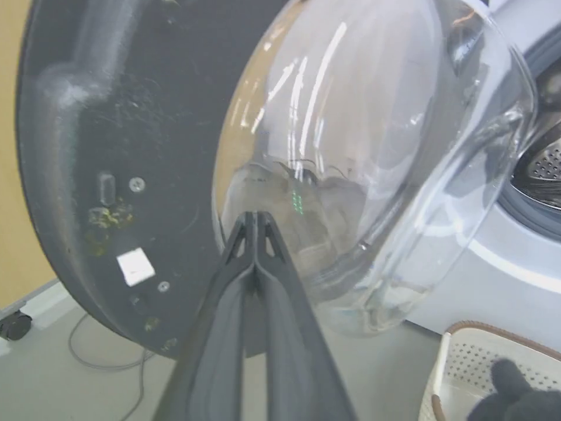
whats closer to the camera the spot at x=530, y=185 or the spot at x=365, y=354 The spot at x=530, y=185
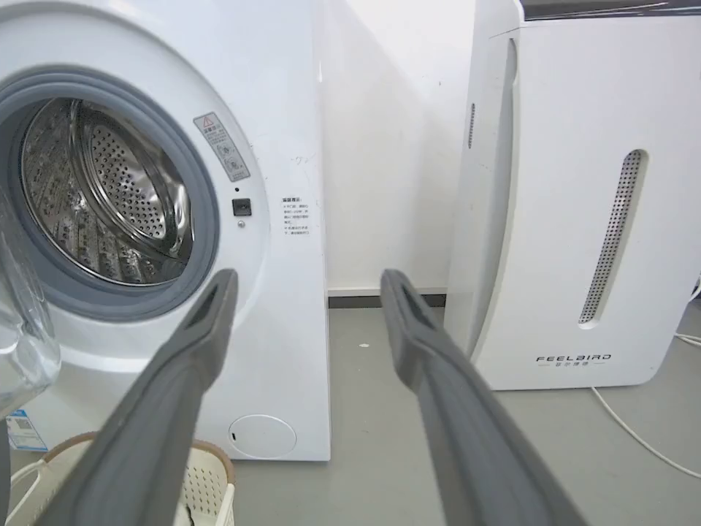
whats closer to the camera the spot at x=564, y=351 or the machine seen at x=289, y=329 The machine seen at x=289, y=329
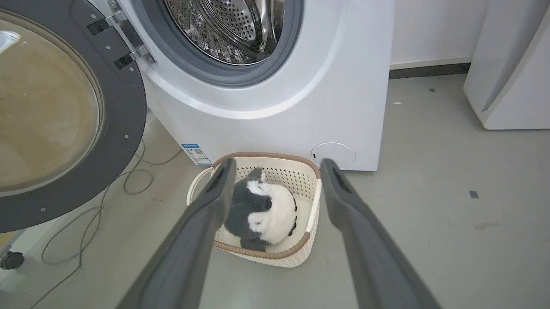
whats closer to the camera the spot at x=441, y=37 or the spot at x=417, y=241 The spot at x=417, y=241
